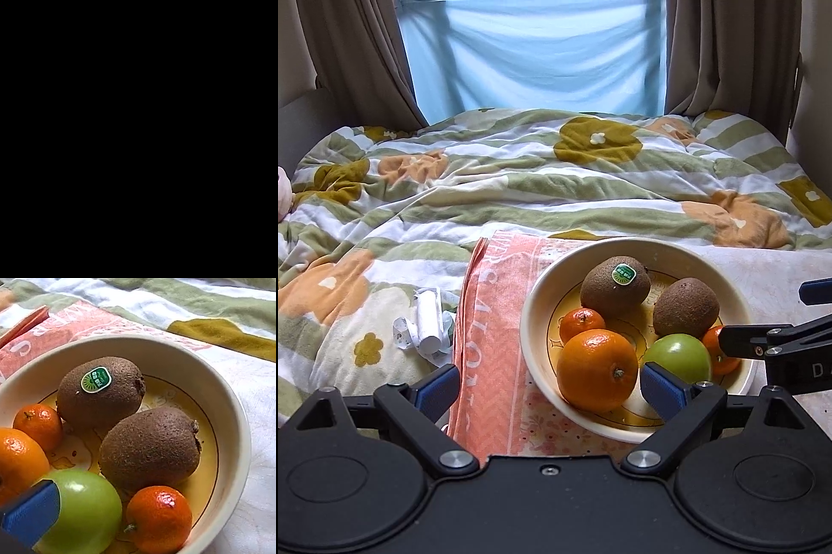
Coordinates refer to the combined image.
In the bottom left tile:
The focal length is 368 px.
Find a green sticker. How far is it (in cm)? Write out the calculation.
Position in the image: (97, 379)
Opposite edges: (82, 389), (109, 372)
Apparent size = √((109 − 82)² + (389 − 372)²) = 32 px
Physical size ≈ 2.1 cm
Depth = focal length × physical size / apparent size = 368 × 2.1 / 32 = 24.2 cm
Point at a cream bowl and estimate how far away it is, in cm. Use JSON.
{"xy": [235, 433], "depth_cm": 22.2}
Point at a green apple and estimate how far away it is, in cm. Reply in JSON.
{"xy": [83, 521], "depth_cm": 18.0}
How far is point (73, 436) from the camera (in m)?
0.263
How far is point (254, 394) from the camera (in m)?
0.277
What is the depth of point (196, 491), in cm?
22.3
